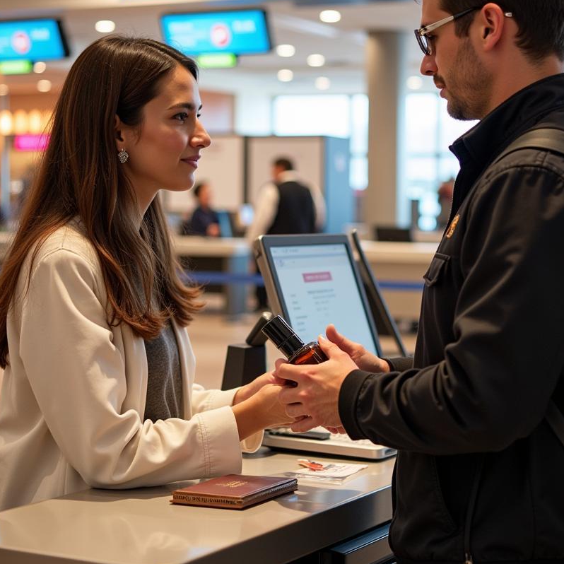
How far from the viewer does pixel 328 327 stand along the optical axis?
1.77m

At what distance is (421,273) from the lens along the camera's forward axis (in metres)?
8.83

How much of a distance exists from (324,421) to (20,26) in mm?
9478

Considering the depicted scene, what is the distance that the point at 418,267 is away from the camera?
9.03 metres

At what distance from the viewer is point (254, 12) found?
29.4 ft

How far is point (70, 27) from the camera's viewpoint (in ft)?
43.3

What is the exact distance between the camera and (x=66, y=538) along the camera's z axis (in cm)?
153

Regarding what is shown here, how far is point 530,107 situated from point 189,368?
3.19 ft

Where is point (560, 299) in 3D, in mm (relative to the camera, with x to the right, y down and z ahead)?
(353, 22, 1275)

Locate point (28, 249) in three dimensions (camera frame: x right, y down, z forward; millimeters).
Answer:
(-452, -58, 1823)

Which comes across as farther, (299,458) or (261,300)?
(261,300)

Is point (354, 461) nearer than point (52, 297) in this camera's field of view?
No

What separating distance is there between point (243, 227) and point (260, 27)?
5.07m

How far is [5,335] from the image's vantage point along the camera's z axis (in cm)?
191

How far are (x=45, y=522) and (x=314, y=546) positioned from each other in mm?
434

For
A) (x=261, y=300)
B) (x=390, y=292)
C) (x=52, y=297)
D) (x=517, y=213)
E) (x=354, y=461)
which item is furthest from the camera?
(x=261, y=300)

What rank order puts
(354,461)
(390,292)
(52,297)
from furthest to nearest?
(390,292) → (354,461) → (52,297)

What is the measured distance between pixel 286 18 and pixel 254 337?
1062cm

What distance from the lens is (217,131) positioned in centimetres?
2050

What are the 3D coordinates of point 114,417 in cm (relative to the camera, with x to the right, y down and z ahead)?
(-28, 22, 170)

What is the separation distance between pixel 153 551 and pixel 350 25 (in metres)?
11.6

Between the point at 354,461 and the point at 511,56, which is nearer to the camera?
the point at 511,56

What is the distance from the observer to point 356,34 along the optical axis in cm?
1371
